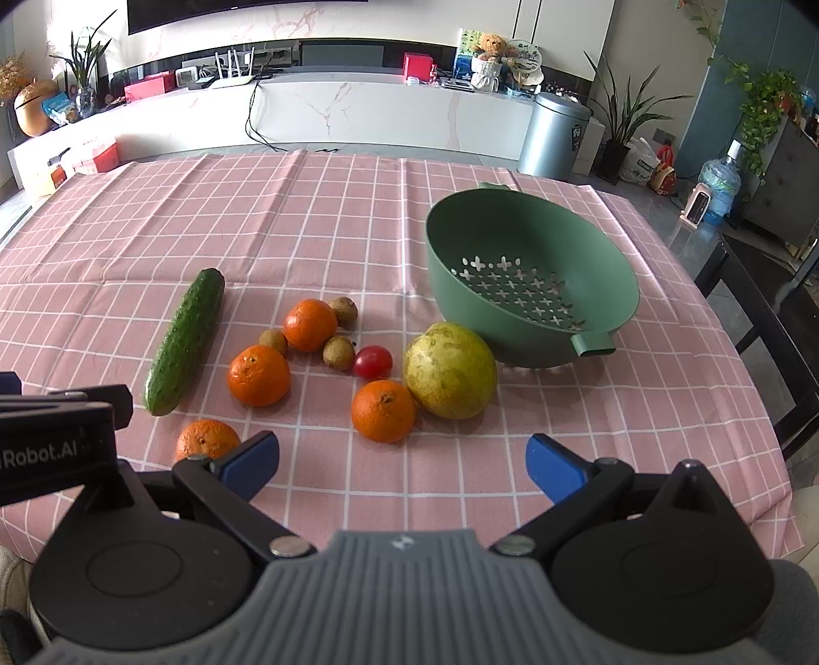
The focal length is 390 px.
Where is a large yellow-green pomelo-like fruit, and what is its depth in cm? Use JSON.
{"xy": [450, 370], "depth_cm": 24.6}
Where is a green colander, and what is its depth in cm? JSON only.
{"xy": [521, 271], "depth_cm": 40.6}
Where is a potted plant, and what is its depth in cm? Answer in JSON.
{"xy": [627, 116], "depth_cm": 146.6}
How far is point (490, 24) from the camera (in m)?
1.31
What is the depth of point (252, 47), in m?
1.34
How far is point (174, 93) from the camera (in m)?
1.31
